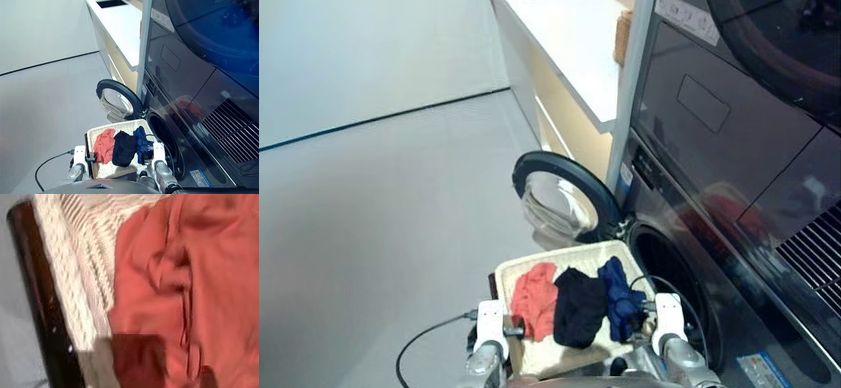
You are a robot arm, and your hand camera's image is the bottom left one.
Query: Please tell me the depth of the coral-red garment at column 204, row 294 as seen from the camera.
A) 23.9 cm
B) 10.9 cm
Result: A
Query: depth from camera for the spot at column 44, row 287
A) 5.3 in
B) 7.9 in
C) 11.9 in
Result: C
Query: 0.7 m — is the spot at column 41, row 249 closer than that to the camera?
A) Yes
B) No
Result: A
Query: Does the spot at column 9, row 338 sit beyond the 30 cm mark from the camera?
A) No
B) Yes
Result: B
